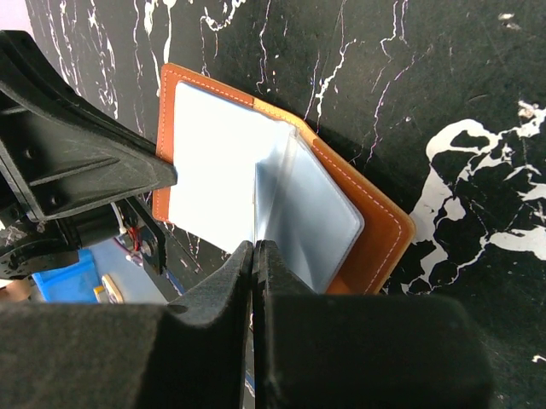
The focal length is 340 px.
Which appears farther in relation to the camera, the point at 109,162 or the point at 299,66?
the point at 109,162

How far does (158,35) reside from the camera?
0.224 metres

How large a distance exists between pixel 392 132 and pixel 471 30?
39 millimetres

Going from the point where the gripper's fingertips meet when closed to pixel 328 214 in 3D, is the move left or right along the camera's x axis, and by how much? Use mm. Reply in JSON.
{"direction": "right", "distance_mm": 30}

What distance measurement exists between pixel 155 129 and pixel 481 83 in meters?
0.240

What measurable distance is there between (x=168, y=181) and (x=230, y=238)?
5.1cm

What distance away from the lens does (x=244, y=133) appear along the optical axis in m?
0.172

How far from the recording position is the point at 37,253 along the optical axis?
32.8cm

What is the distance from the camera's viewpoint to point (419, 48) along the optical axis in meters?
0.109

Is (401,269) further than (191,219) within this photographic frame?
No

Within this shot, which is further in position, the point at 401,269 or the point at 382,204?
the point at 401,269

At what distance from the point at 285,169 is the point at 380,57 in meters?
0.064

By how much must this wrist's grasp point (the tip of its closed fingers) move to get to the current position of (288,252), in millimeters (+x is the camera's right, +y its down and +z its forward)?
(16, 5, 16)

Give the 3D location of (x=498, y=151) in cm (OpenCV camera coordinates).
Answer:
(6.9, -1.7, 10.2)

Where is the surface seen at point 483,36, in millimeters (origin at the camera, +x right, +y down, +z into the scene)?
(60, -49, 95)

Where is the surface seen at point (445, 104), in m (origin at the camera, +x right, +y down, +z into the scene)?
(0.056, -0.034, 0.109)

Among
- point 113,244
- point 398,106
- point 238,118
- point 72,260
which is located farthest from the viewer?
point 113,244

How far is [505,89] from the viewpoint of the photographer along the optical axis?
96mm

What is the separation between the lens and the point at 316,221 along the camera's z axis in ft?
0.474

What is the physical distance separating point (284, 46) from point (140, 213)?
286mm

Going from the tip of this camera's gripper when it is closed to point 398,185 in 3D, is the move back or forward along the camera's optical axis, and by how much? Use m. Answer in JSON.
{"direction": "back", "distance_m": 0.018}

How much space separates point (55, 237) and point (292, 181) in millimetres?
296

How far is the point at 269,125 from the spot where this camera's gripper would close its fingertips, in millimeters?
59

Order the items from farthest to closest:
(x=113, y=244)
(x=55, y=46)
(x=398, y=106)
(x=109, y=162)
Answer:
(x=113, y=244), (x=55, y=46), (x=109, y=162), (x=398, y=106)

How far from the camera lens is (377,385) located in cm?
2.9

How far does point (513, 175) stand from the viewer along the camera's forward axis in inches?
3.98

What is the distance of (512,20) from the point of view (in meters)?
0.090
